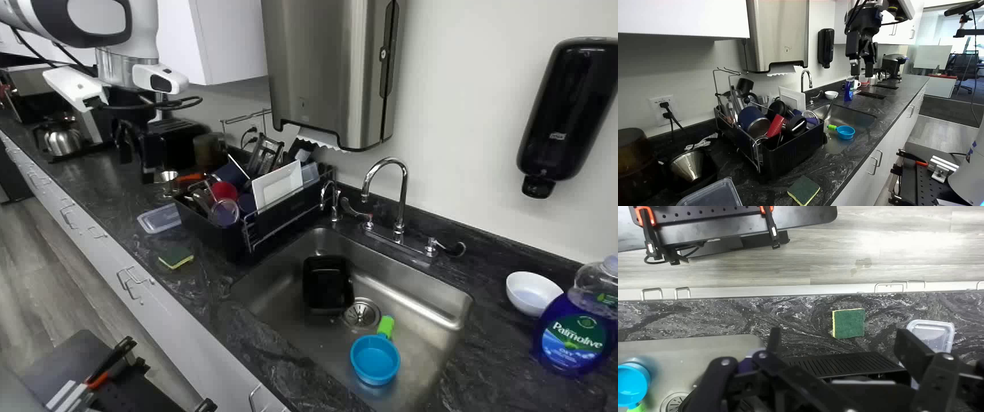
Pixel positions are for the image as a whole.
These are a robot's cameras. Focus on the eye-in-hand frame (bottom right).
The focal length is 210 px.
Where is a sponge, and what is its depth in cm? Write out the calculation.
Location: (848, 323)
Opposite edges: (832, 323), (864, 323)
Size in the image = 864 - 832 = 32 px
Actual size ≈ 8.6 cm
Distance from the camera = focal length × actual size / size in the image = 210 × 8.6 / 32 = 56.4 cm
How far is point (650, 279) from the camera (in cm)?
121.2
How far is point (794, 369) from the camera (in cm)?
9.6
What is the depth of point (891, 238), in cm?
152.4
